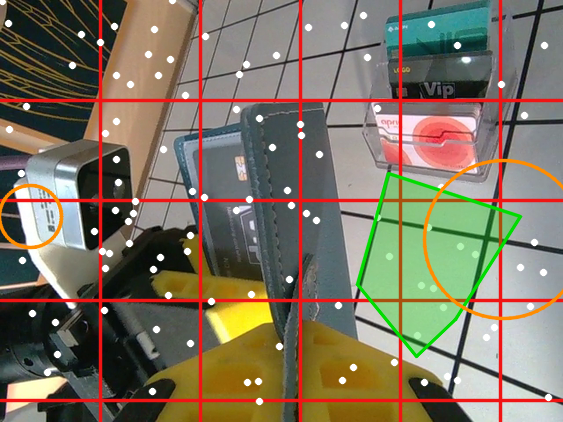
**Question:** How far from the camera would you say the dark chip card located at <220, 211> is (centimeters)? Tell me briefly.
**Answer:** Roughly 17.4 cm.

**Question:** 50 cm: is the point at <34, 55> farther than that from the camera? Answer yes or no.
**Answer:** yes

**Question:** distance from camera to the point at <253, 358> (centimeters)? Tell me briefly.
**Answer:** Maybe 7.1 cm.

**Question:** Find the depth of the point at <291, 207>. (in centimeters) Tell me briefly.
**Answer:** Estimated at 9.8 cm.

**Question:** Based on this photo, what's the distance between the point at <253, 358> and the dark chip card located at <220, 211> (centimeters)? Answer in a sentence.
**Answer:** The distance is about 11.0 cm.

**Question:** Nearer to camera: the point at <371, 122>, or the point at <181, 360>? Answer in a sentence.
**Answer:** The point at <181, 360> sits closer.

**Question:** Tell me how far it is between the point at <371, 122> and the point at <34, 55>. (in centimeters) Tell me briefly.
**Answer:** roughly 61.7 cm

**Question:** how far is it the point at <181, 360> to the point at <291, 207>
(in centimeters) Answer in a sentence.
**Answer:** My estimate is 10.2 cm.

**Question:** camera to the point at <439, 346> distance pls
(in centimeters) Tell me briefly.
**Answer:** Roughly 28.7 cm.

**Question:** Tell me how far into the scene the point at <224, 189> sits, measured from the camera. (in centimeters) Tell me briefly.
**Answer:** Estimated at 16.9 cm.

